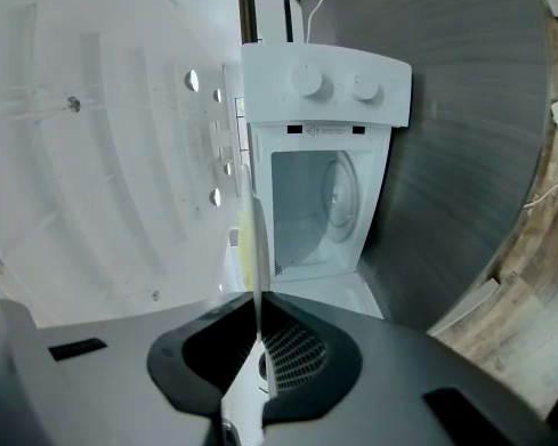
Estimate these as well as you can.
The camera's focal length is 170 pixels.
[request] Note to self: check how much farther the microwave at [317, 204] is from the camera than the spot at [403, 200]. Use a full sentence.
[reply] Seen from the camera, the microwave at [317, 204] lies further off than the spot at [403, 200] by about 26.8 cm.
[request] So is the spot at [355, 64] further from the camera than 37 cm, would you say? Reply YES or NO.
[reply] NO
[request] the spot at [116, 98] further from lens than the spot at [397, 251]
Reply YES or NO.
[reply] YES
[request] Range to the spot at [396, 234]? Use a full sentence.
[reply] The image puts the spot at [396, 234] at a depth of 30.5 cm.
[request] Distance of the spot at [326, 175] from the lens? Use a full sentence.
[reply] In camera coordinates, the spot at [326, 175] has a depth of 46.7 cm.
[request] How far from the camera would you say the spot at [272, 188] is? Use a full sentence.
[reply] Seen from the camera, the spot at [272, 188] lies at a depth of 28.1 cm.
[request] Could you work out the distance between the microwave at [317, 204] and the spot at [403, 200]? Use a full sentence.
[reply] The microwave at [317, 204] and the spot at [403, 200] sit about 28.7 cm from each other.
